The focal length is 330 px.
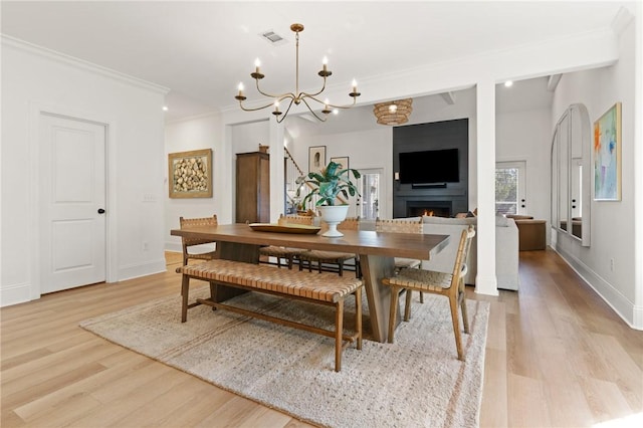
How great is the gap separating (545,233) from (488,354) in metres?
5.27

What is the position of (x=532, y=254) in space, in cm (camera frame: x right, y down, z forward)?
(373, 72, 582)

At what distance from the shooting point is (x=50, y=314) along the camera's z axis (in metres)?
2.84

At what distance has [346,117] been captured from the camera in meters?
7.50

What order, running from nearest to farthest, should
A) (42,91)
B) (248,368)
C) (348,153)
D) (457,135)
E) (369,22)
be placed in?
(248,368) < (369,22) < (42,91) < (457,135) < (348,153)

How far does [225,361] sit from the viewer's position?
1969mm

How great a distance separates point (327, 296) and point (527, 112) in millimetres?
7164

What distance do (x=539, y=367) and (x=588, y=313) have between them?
1.34 metres

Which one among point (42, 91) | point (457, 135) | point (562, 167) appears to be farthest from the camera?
point (457, 135)

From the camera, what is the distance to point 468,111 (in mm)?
6980

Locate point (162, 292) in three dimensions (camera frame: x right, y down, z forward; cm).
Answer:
(-168, 83, 348)

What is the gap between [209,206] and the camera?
6.00 metres

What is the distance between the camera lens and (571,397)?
5.29 ft

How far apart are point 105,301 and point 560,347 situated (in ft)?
12.4

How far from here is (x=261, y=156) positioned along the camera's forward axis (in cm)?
612

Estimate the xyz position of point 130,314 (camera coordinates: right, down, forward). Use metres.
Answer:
(-1.60, 0.85, 2.77)

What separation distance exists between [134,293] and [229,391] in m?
2.33

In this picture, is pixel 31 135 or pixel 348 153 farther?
pixel 348 153

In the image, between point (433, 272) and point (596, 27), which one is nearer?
point (433, 272)

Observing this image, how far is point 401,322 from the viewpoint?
8.47 feet

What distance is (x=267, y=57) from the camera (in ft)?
11.5

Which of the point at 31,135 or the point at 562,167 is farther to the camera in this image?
the point at 562,167

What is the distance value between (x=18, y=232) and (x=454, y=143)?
7.29m
